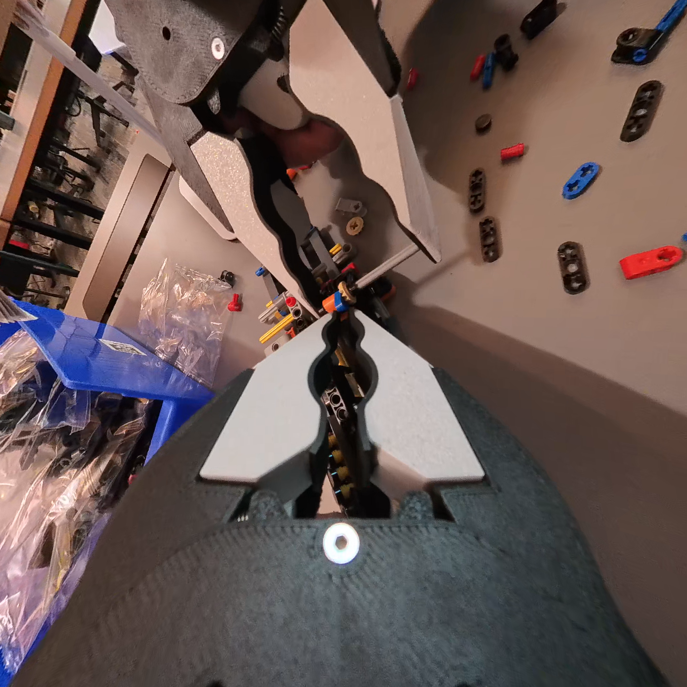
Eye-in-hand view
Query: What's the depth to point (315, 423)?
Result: Close to 7.6 centimeters.
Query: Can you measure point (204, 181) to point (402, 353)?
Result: The distance is about 12.5 centimeters.
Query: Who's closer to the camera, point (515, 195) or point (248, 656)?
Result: Point (248, 656) is closer to the camera.
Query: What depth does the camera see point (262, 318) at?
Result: That's 18.1 centimeters.
